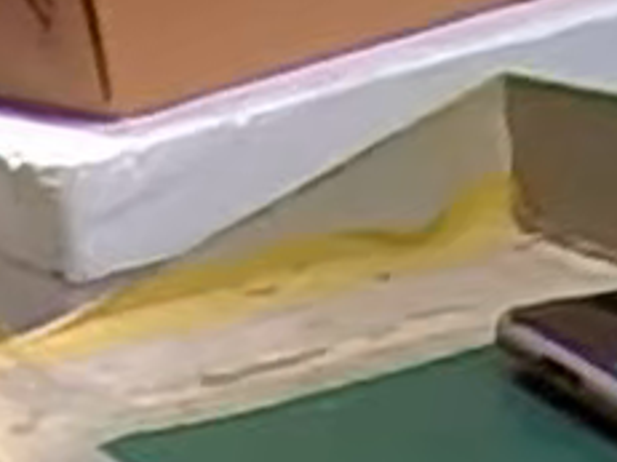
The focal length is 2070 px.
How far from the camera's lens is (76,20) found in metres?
0.66

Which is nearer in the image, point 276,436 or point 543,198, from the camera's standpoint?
point 276,436

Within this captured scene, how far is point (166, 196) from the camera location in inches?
22.30

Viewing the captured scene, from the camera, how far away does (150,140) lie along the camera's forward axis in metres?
0.58

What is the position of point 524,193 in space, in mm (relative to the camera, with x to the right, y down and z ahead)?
(59, -10, 580)

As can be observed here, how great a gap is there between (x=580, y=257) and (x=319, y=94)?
0.09m

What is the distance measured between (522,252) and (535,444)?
4.28 inches

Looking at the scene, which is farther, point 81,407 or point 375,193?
point 375,193

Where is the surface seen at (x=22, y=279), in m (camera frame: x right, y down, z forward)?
(-0.084, 0.014, 0.605)

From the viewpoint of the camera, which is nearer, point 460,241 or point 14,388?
point 14,388

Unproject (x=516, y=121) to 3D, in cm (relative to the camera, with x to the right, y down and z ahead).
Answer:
(5.6, -3.0, 57.4)

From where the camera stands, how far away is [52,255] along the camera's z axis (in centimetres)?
59.0

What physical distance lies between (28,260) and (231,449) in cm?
16.7

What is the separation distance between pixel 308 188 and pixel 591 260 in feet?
0.25

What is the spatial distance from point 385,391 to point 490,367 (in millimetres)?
25

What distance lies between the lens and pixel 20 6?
2.170 feet

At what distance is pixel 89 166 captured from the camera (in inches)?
22.63

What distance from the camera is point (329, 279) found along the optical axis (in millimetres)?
569

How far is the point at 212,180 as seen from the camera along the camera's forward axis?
570 millimetres

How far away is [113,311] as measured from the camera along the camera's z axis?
0.55 metres

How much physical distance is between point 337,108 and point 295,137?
0.02 m
